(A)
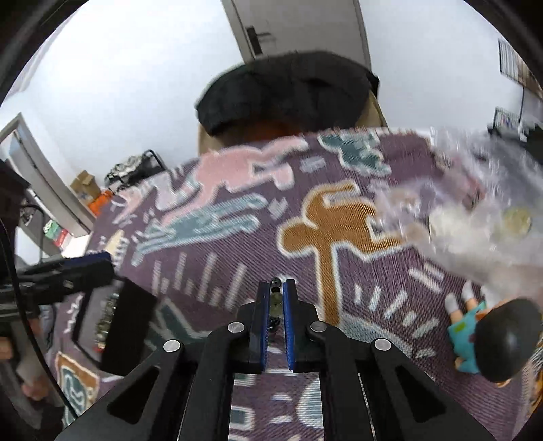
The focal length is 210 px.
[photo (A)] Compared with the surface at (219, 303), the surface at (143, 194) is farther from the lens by 195 mm.
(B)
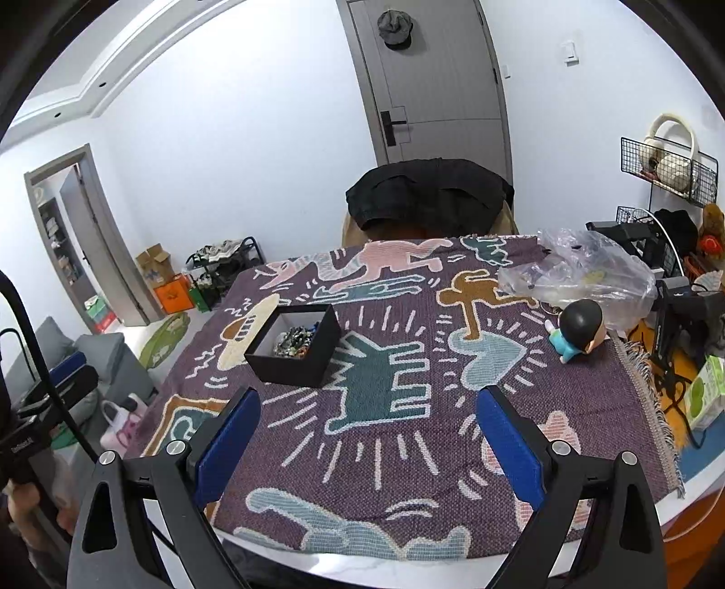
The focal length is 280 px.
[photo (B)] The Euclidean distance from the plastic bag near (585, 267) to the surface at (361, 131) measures 1576 mm.
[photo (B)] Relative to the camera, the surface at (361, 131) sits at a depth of 1465 mm.
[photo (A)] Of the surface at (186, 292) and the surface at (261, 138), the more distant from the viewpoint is the surface at (261, 138).
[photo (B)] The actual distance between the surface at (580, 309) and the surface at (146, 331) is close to 3195 mm.
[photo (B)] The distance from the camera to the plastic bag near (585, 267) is 348 mm.
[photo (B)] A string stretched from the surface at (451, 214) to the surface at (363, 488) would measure 686 mm.
